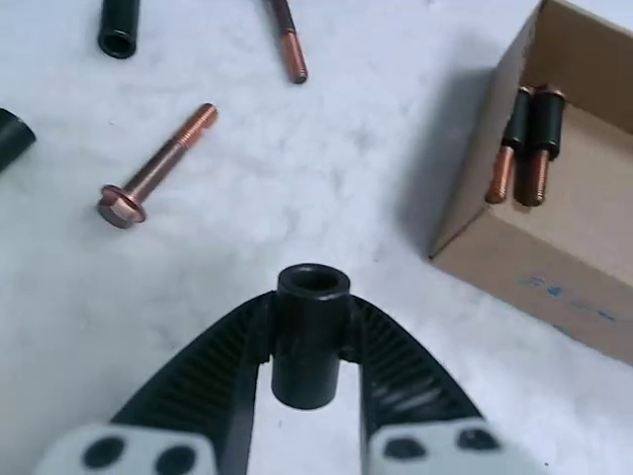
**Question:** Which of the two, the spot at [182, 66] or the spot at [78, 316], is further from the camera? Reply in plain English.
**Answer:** Between the spot at [78, 316] and the spot at [182, 66], the one that lies farther from the camera is the spot at [182, 66].

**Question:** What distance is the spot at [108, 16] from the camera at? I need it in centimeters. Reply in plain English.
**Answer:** The photo places the spot at [108, 16] at a depth of 21.6 centimetres.

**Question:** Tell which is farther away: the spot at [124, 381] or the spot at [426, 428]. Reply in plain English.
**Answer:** Of the pair the spot at [124, 381] and the spot at [426, 428], the one farther out is the spot at [124, 381].

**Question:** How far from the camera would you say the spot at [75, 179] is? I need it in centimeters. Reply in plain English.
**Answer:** Measured from the camera, the spot at [75, 179] is 19.3 centimetres away.

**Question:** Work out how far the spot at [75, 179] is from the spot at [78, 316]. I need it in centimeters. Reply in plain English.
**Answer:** The direct distance between the spot at [75, 179] and the spot at [78, 316] works out to 6.1 centimetres.

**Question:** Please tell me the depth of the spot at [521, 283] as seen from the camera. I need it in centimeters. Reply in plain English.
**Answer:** The distance between the lens and the spot at [521, 283] is 19.0 centimetres.

